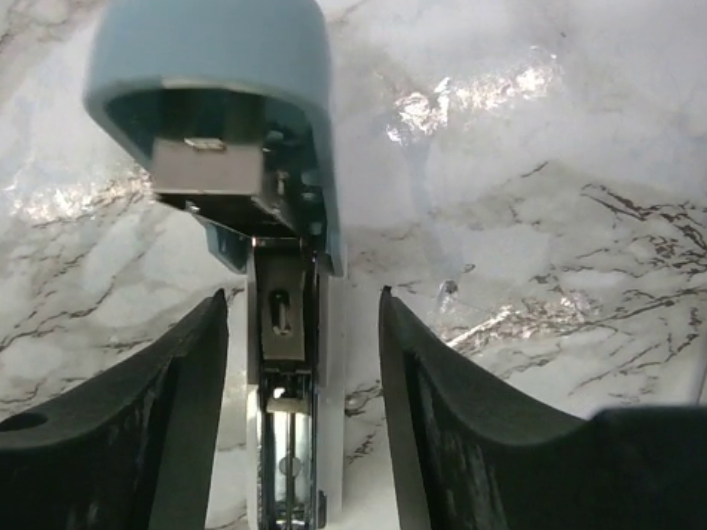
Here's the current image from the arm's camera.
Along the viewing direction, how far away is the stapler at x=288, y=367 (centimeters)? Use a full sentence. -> The depth of the stapler at x=288, y=367 is 14.9 cm.
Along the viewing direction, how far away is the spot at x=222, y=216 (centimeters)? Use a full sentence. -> The depth of the spot at x=222, y=216 is 10.0 cm.
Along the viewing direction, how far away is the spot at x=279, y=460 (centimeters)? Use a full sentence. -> The depth of the spot at x=279, y=460 is 16.3 cm.
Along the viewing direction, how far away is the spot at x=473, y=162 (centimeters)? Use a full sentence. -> The depth of the spot at x=473, y=162 is 17.1 cm.
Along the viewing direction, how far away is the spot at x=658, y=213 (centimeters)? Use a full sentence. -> The depth of the spot at x=658, y=213 is 17.5 cm.
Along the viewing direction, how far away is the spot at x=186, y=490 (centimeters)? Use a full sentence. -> The depth of the spot at x=186, y=490 is 10.5 cm.
